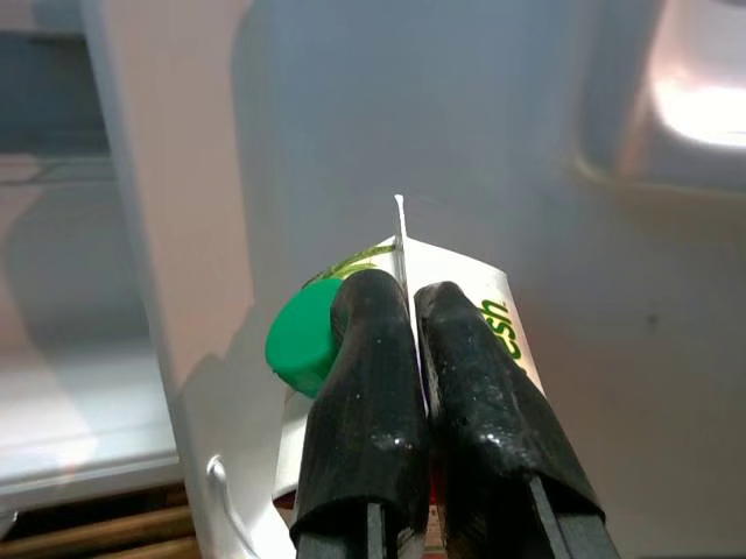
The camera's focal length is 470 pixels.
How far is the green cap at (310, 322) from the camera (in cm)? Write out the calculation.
Real size ≈ 2.7 cm
Edge pixels: (285, 382), (330, 276)
Size in pixels = √((330 - 285)² + (382 - 276)²) = 115 px
Distance = focal length · real size / size in pixels = 470 · 2.7 / 115 = 11.0 cm
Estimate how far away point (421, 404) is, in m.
0.063
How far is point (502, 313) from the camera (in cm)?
12.6
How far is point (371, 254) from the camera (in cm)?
12.8
